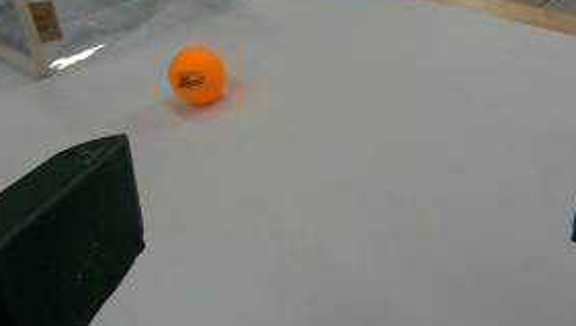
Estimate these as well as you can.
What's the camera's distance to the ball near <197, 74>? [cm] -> 30.8 cm
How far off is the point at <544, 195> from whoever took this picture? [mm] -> 229 mm
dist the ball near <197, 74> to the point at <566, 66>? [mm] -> 280 mm
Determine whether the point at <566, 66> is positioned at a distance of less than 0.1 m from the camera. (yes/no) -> no
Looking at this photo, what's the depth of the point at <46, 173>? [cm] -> 7.5 cm
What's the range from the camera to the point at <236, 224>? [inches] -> 9.4 in
